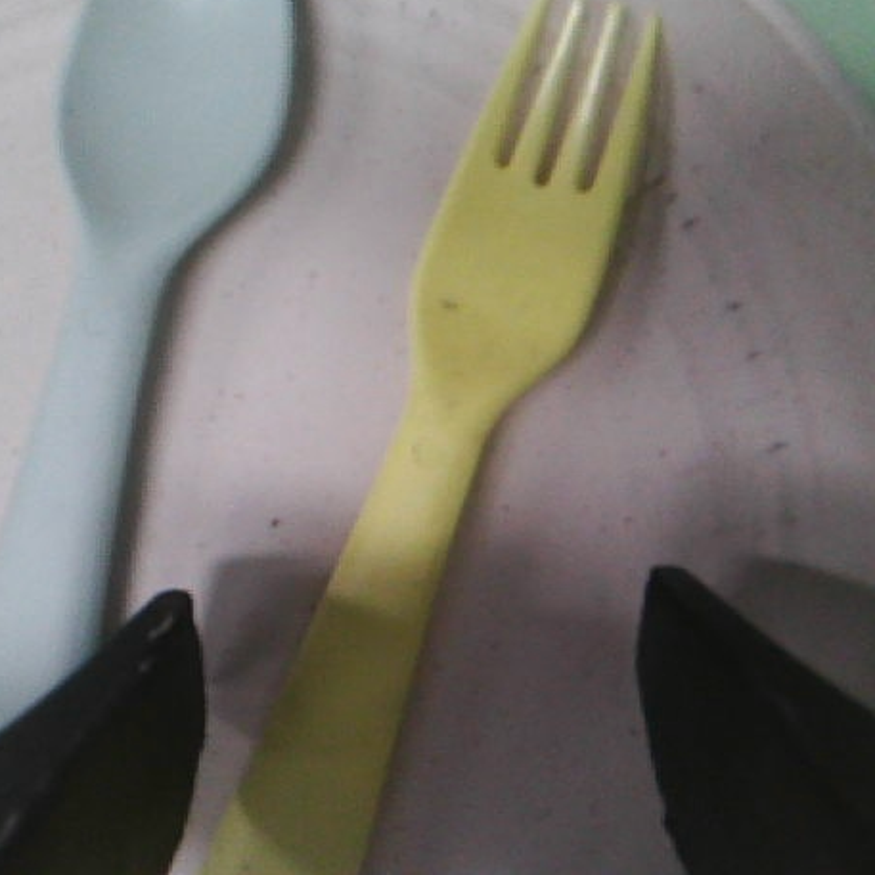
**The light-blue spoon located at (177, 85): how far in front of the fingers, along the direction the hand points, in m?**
0.044 m.

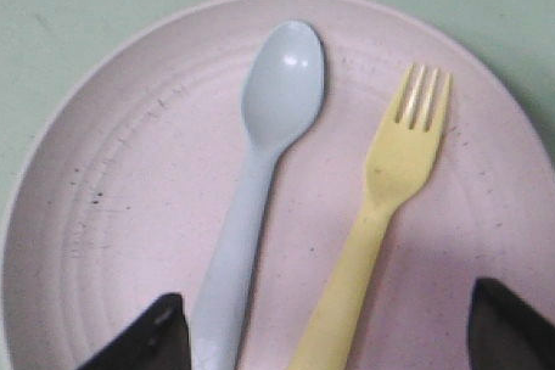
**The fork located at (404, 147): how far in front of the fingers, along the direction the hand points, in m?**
0.126 m.

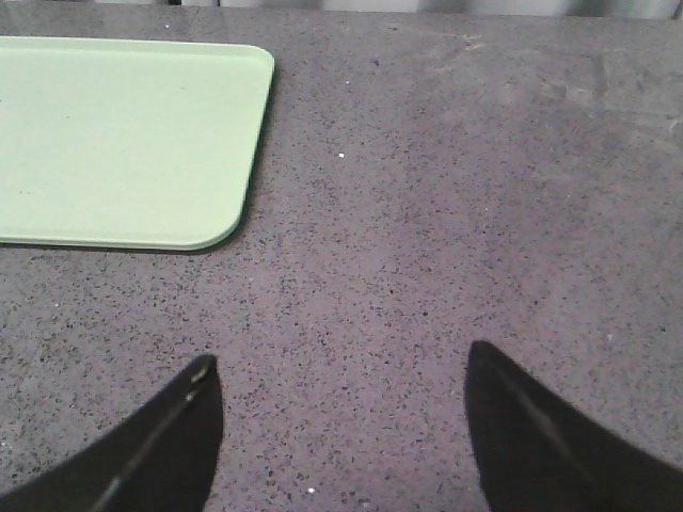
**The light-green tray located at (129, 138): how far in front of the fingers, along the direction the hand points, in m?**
0.349 m.

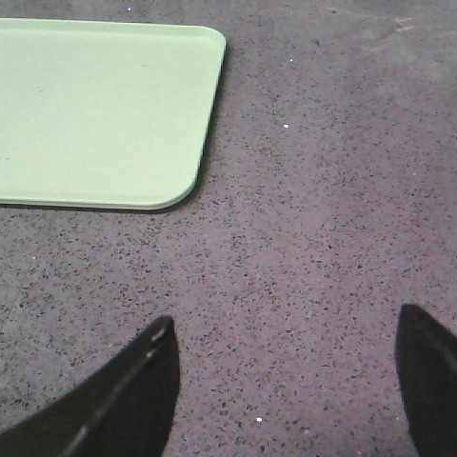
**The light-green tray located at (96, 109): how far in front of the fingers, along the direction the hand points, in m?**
0.354 m.

